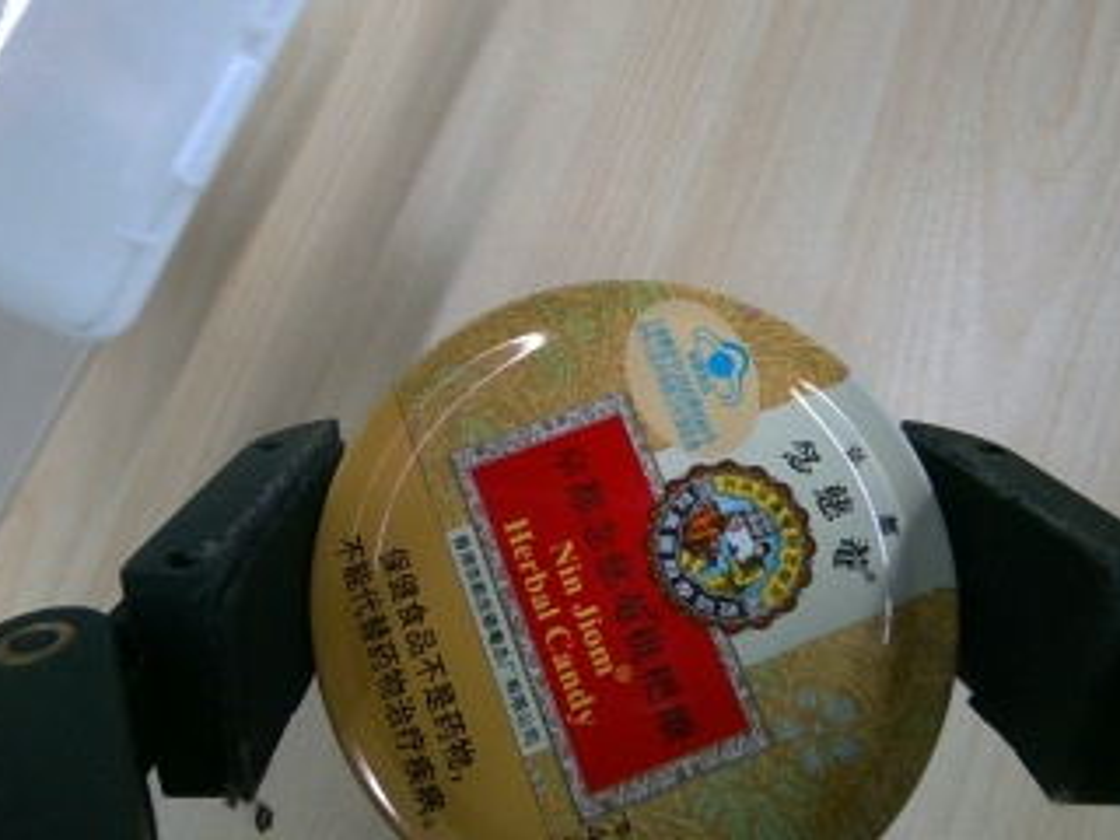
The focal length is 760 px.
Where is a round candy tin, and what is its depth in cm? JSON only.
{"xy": [635, 589], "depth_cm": 7.4}
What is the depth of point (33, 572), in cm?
14.2
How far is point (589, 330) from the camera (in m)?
0.08
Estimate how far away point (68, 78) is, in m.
0.10
